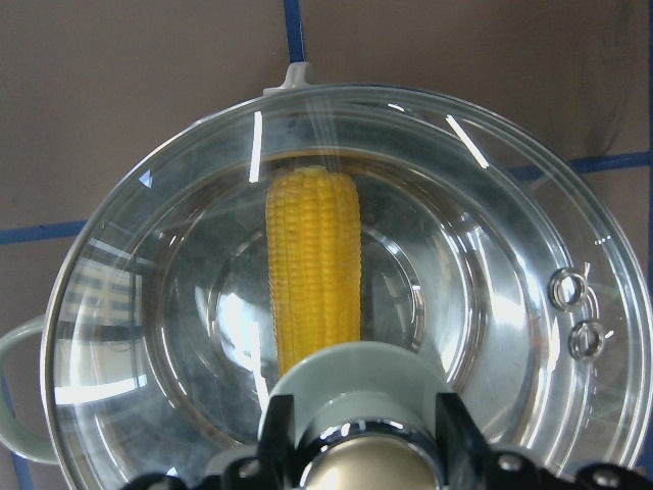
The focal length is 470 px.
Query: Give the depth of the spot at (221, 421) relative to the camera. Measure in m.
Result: The depth is 0.274 m.
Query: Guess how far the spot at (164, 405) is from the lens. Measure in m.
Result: Roughly 0.241 m from the viewpoint.
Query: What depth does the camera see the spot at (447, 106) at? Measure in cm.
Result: Approximately 19.5 cm.
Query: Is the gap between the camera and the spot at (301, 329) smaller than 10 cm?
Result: Nope.
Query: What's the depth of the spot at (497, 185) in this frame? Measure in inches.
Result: Its depth is about 8.2 in.
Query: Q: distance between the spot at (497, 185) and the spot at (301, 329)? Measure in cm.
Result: ~12.0 cm
